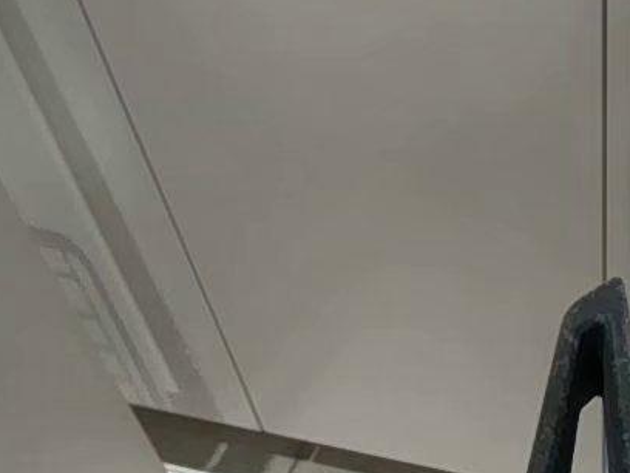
range to point (130, 472)	856 mm
depth reading for point (508, 130)	564 mm
true distance point (184, 305) to point (93, 370)	84 mm
point (482, 59) depth estimate	541 mm
point (135, 139) depth estimate	709 mm
point (36, 313) to point (482, 59) dist	359 mm
point (93, 370) z-depth	793 mm
